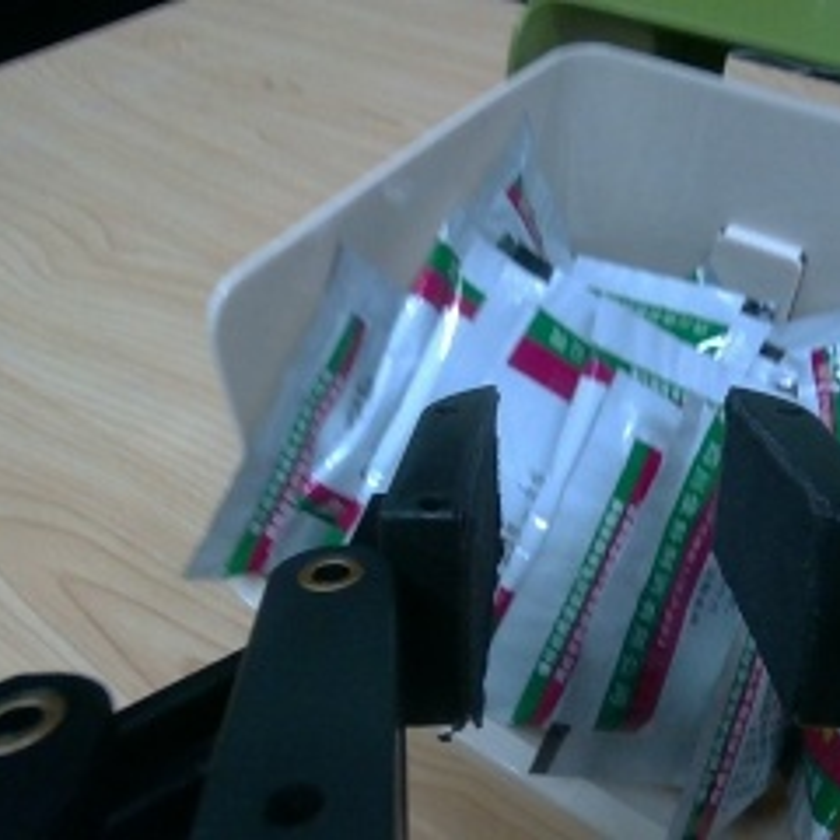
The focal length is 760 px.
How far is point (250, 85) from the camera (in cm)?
43.5
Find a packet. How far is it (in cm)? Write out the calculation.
Location: (260, 530)
Edge pixels: (256, 573), (392, 285)
Span in pixels = √((392 − 256)² + (573 − 285)²) = 318 px
Physical span ≈ 6.4 cm
Depth = focal length × physical span ÷ span in pixels = 760 × 6.4 ÷ 318 = 15.3 cm
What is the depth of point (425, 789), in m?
0.184
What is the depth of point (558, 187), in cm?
22.0
